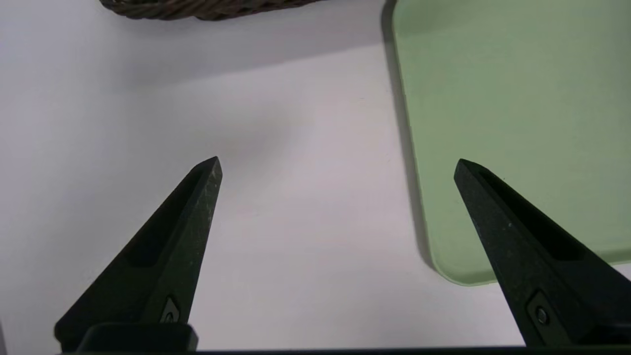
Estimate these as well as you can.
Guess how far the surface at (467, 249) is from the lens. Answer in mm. approximately 289 millimeters
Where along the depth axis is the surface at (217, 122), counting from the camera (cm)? approximately 29.7 centimeters
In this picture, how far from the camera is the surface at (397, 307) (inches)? approximately 11.6 inches
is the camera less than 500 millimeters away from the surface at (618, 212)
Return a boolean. true
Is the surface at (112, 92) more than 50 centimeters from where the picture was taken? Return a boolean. false
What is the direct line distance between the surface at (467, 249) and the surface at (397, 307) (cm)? approximately 8.3 centimeters
